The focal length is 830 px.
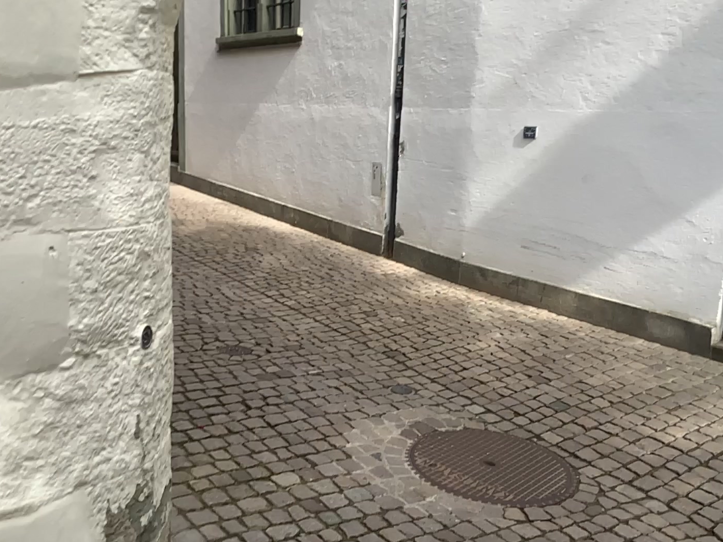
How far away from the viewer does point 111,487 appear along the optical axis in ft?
6.55

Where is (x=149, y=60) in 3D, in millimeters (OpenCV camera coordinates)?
(-479, -477, 1881)

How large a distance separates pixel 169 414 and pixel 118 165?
2.17 ft

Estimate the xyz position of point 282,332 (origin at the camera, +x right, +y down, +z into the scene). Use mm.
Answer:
(-464, 360, 4826)

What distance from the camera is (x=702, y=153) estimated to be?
15.7 ft

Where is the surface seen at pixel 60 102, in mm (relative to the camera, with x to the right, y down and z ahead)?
(-619, -345, 1709)

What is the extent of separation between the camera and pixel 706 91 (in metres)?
4.74

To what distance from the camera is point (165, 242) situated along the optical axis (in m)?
2.06

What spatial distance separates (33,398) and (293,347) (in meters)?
2.84

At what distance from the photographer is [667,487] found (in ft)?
10.9

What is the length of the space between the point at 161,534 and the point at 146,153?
3.24 feet

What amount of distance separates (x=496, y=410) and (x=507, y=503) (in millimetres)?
896

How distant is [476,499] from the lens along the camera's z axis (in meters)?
3.14

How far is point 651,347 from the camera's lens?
16.0ft

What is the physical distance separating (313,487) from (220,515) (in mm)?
396

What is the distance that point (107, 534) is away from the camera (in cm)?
201

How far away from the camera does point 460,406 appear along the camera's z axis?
13.2 feet
